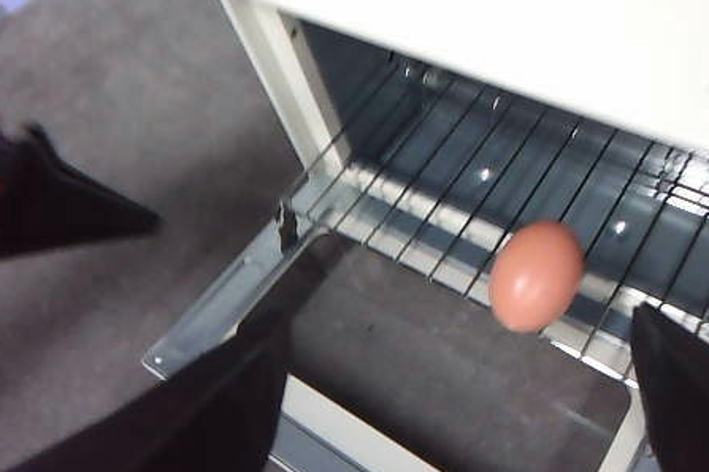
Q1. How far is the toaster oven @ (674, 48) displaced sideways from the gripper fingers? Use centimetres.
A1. Estimate: 9.0 cm to the right.

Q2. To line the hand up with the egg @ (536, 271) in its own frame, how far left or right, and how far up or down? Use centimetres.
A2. Shift 3.7 cm to the right and 10.8 cm down.

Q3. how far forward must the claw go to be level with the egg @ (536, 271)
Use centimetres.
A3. About 20.4 cm.

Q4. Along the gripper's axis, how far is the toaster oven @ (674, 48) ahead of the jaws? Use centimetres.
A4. Around 19.3 cm to go.

